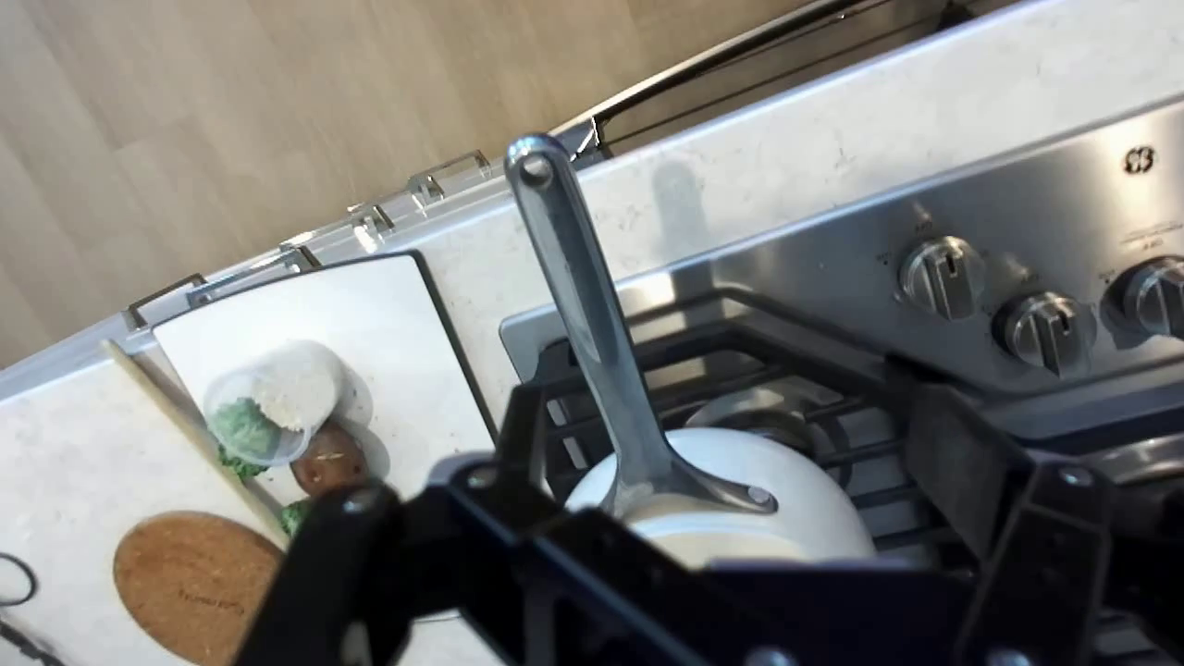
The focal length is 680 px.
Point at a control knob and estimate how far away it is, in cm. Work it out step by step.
Location: (943, 277)
Edges: (904, 261), (983, 289)
Span in the image = sqrt((983 - 904)**2 + (289 - 261)**2) = 84 px
Real span ~ 4.7 cm
Distance from the camera = focal length * real span / span in the image = 680 * 4.7 / 84 = 38.0 cm
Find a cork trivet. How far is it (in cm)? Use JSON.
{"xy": [195, 561], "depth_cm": 57.3}
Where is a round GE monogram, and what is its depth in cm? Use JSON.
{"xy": [1139, 159], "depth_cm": 35.9}
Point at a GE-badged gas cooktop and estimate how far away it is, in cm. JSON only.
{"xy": [820, 263], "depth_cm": 40.4}
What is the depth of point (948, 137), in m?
0.375
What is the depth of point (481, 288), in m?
0.450
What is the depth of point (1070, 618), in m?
0.076
